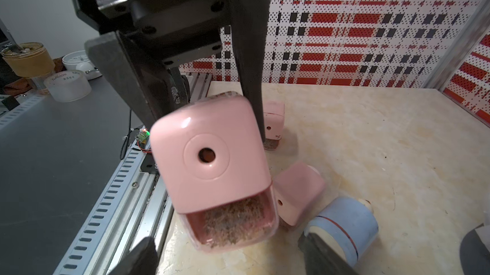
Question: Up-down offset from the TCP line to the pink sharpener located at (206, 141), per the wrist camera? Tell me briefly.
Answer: A correction of 4.8 cm up.

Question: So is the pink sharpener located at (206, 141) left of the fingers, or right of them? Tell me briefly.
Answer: The pink sharpener located at (206, 141)? left.

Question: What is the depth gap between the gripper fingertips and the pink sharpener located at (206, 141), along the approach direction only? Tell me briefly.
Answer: About 1.9 cm along the axis.

